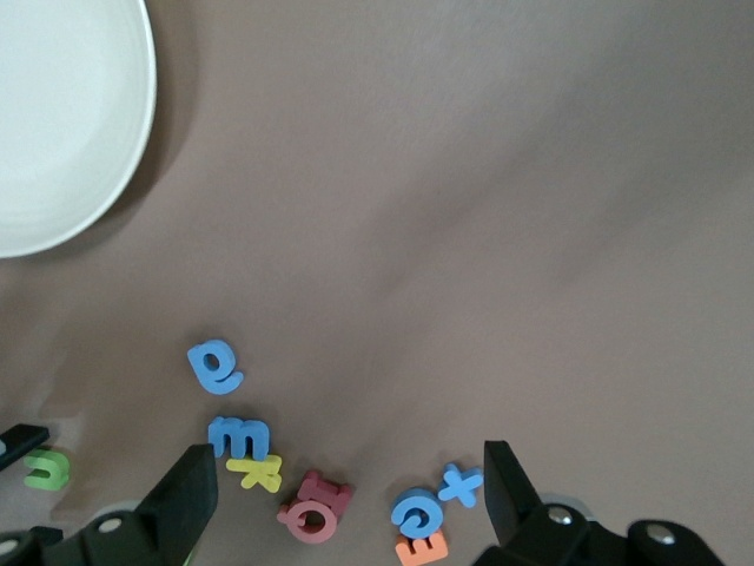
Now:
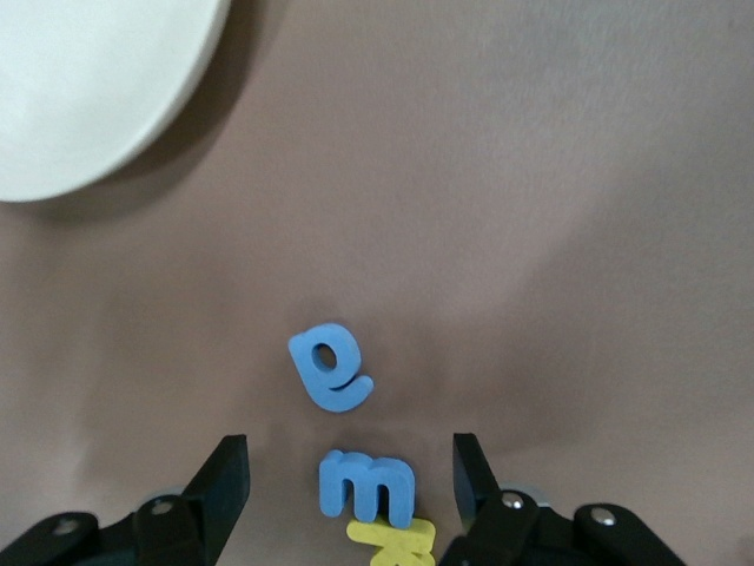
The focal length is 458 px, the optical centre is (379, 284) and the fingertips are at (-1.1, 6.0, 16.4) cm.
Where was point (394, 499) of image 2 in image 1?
[256, 444]
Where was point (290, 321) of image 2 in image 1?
[187, 338]
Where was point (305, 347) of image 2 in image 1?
[198, 356]
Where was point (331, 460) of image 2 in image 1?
[216, 423]
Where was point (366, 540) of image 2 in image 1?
[239, 469]
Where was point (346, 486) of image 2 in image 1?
[226, 439]
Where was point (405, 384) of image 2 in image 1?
[264, 377]
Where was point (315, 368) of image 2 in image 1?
[205, 369]
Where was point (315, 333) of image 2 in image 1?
[205, 347]
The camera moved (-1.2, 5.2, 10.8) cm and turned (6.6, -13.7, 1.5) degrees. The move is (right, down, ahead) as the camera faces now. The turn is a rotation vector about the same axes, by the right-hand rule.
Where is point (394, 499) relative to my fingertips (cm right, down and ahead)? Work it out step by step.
Match in image 1: (256, 444)
Lens distortion: small, but the point shifts too little to triangulate reliably
Depth by eye ~ 16.9 cm
Right of the camera = (x - centre x) * depth / focal length = (394 - 379) * 16.9 / 458 = 0.6 cm
Down from the camera = (y - centre y) * depth / focal length = (499 - 284) * 16.9 / 458 = 7.9 cm
Offset = (right, down, depth) - fingertips = (0.6, 7.9, 16.9) - (-1.1, 6.0, 16.4) = (1.7, 1.9, 0.5) cm
Is that point where the fingertips would close? no
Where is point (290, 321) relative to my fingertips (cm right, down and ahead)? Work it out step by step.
Match in image 1: (187, 338)
Lens distortion: small
Without the rotation = (187, 338) rotated by (-6.6, 13.7, -1.5) degrees = (306, 391)
Parallax in y = 391 - 321 = 70 px
Pixels from centre = 391 - 284 = 107 px
Depth = (focal length * move down - pixels from centre * move ahead) / parallax = (458 * 5.2 - 107 * 10.8) / 70 = (2381.6 - 1155.6) / 70 = 1226 / 70 = 17.5 cm
Right of the camera = (x - centre x) * depth / focal length = (290 - 379) * 17.5 / 458 = -3.4 cm
Down from the camera = (y - centre y) * depth / focal length = (321 - 284) * 17.5 / 458 = 1.4 cm
Offset = (right, down, depth) - fingertips = (-3.4, 1.4, 17.5) - (-1.1, 6.0, 16.4) = (-2.3, -4.6, 1.1) cm
Is that point where the fingertips would close? no
